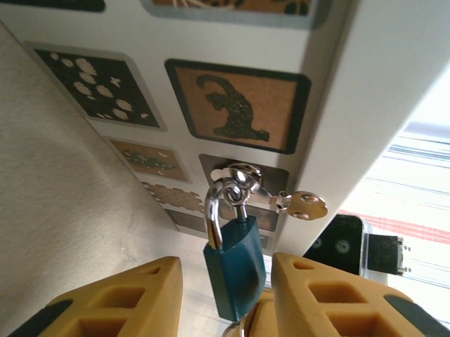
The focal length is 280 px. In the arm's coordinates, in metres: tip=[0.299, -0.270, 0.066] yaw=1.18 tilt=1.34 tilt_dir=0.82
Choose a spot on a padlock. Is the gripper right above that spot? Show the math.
Padlock: at (233, 250)
Where the gripper would land: (224, 266)
Offset right in the picture ≈ -0.003 m
Offset up in the picture ≈ 0.017 m
Picture right, in the arm's axes = (cos(yaw), sin(yaw)) = (cos(1.18), sin(1.18)) = (0.381, 0.925)
Picture up, in the arm's axes = (-sin(yaw), cos(yaw)) = (-0.925, 0.381)
Move = offset right × picture right + offset up × picture up = -0.003 × (0.381, 0.925) + 0.017 × (-0.925, 0.381) = (-0.017, 0.004) m
Target = tip + move = (0.299, -0.270) + (-0.017, 0.004) = (0.282, -0.266) m
Length of the move = √((-0.017)² + 0.004²) = 0.017 m
Lined up (within 0.02 m)? 0.017 < 0.02, so yes
